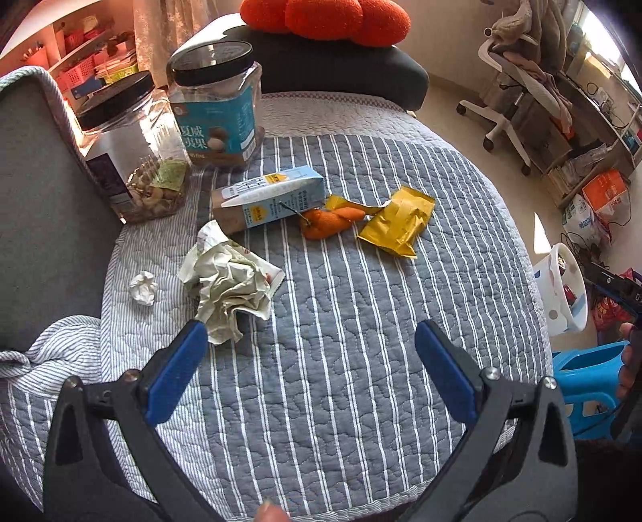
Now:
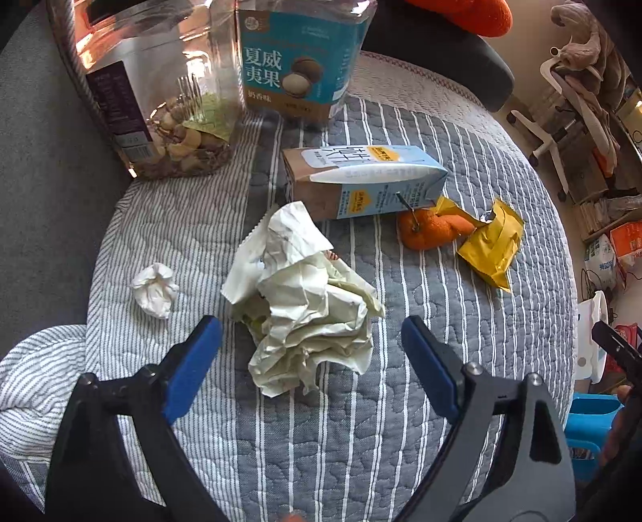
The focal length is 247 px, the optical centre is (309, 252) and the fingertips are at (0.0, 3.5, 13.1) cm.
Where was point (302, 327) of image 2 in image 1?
[219, 288]
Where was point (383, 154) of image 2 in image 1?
[275, 178]
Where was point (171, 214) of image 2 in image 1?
[151, 243]
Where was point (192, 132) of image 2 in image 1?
[156, 189]
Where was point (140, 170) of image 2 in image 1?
[128, 218]
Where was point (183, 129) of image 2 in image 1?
[151, 187]
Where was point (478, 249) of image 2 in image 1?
[378, 230]
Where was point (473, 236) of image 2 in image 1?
[372, 220]
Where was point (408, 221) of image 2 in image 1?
[302, 220]
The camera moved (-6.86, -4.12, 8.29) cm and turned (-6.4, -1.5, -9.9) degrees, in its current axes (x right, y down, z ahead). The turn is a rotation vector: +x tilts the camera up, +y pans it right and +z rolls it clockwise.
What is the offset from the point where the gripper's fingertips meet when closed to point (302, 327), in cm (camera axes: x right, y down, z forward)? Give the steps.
In image 1: (219, 288)
Lens distortion: small
Without the rotation = (219, 288) rotated by (6.4, 1.5, 9.9) degrees = (224, 245)
Shift in y = 245 - 327 = -82 px
Pixels from centre = 245 - 252 = -7 px
Depth = (focal length * move down - pixels from centre * move ahead) / shift = (247 * (-4.12) - (-7) * 8.29) / (-82) = (-1017.64 - (-58.03)) / (-82) = -959.61 / (-82) = 11.7 cm
Right of the camera ≈ -0.3 cm
Down from the camera ≈ 3.7 cm
From the fingertips = (right, down, depth) - fingertips = (-0.3, 3.7, 11.7) - (0.0, 3.5, 13.1) = (-0.3, 0.2, -1.4) cm
Would closing now pinch that exact spot? yes
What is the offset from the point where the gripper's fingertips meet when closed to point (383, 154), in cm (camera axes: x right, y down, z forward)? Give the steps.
In image 1: (275, 178)
Lens distortion: too large to triangulate
Estimated depth ≈ 16.8 cm
Right of the camera ≈ 5.5 cm
Down from the camera ≈ -7.3 cm
From the fingertips = (right, down, depth) - fingertips = (5.5, -7.3, 16.8) - (0.0, 3.5, 13.1) = (5.5, -10.8, 3.7) cm
Would closing now pinch that exact spot? no
